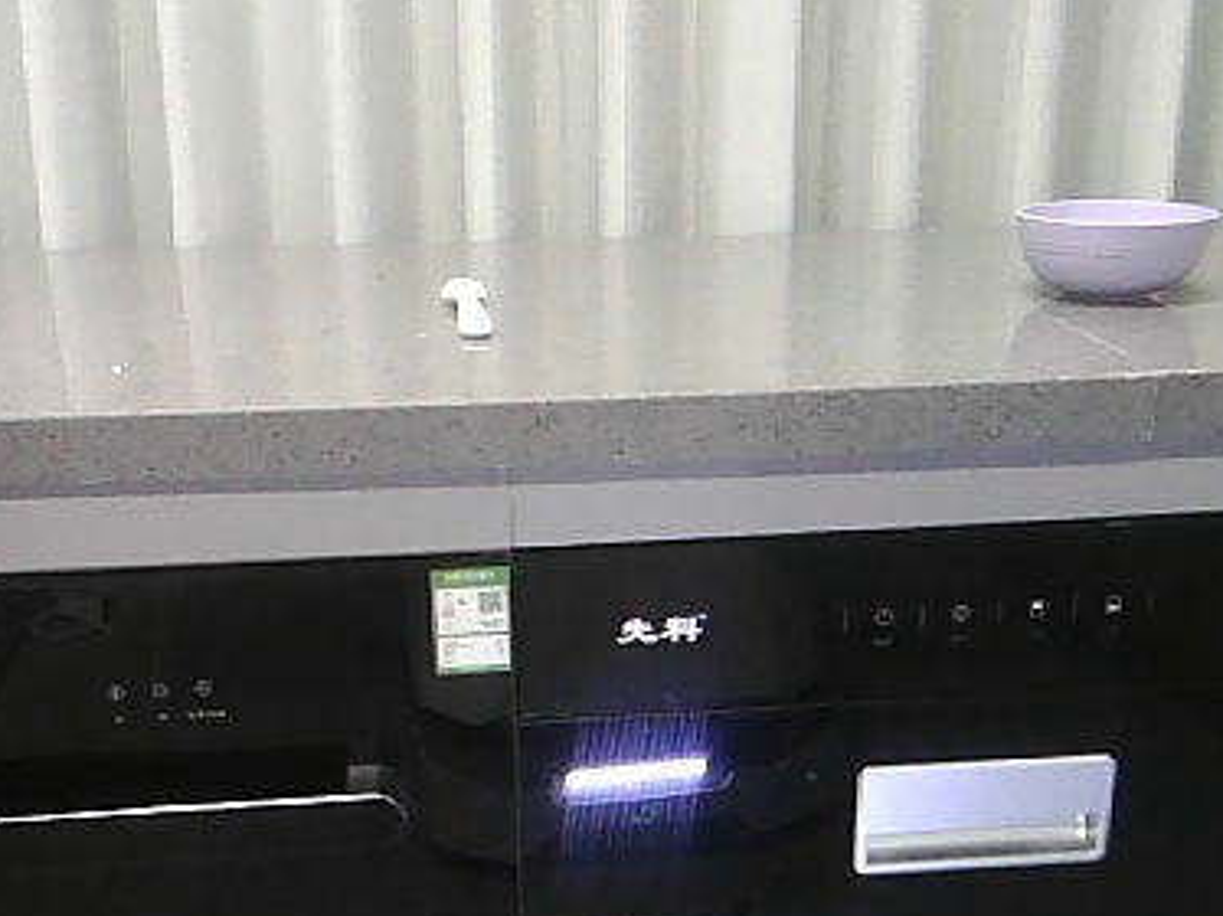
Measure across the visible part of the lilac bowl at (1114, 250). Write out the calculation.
Actual span ≈ 11.3 cm
Edges: (1025, 250), (1201, 250)
Span in pixels = 1201 − 1025 = 176 px
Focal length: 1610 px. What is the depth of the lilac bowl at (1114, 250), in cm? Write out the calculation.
Distance from the camera = focal length × actual span ÷ span in pixels = 1610 × 11.3 ÷ 176 = 103.4 cm
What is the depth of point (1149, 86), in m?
1.511
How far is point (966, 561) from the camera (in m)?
0.962
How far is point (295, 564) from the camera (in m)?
0.874
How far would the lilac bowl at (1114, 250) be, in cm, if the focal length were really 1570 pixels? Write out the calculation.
Distance from the camera = focal length × actual span ÷ span in pixels = 1570 × 11.3 ÷ 176 = 100.8 cm
